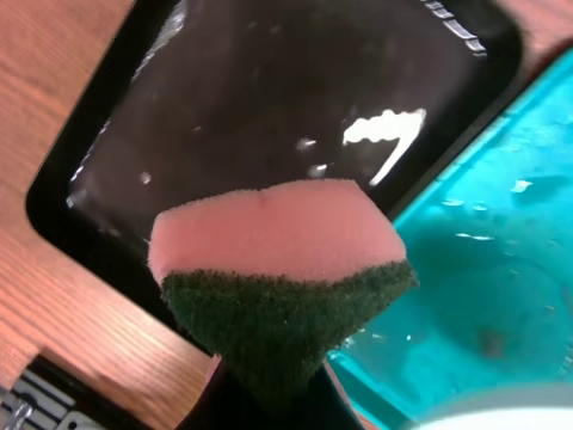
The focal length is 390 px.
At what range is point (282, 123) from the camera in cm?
25.5

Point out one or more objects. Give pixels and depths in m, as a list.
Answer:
- turquoise tray (518, 251): 0.272 m
- black tray (279, 96): 0.250 m

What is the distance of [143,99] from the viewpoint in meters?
0.25

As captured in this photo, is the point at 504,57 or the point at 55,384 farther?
the point at 55,384

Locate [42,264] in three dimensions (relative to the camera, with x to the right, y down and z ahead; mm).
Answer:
(-196, 40, 300)

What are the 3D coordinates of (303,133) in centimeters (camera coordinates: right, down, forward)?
(1.1, -5.4, 25.6)

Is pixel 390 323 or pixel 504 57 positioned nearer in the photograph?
pixel 504 57

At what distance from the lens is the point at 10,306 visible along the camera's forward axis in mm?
312

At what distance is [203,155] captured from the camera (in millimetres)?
263

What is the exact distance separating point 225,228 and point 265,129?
19.1 cm

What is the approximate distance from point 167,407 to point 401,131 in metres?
0.30

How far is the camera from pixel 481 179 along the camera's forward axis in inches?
10.18

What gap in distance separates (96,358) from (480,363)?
312 mm

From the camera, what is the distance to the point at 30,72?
25.6 centimetres

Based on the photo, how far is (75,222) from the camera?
0.896ft

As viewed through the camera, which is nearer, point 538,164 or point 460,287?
point 538,164

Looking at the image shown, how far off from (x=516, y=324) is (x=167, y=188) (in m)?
0.27

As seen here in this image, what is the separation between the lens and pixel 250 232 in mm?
75
